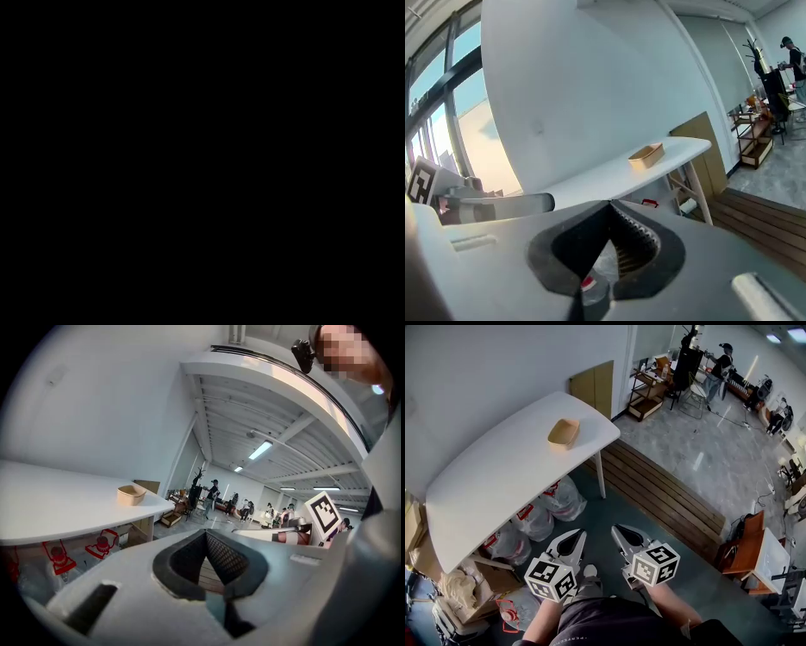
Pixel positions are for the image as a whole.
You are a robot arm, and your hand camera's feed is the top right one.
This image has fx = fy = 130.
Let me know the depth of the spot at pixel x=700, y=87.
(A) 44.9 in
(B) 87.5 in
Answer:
(A)
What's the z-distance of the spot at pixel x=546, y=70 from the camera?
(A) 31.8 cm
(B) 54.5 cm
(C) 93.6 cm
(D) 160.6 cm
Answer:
(C)
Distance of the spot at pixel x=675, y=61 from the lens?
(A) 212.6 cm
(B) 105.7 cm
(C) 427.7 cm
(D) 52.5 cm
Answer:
(B)
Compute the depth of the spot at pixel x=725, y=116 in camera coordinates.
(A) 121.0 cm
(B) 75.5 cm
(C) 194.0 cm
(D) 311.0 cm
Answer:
(A)
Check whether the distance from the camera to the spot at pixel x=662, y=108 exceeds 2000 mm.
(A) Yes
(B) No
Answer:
(B)
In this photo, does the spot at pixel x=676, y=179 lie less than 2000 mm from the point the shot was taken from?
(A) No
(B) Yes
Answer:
(B)
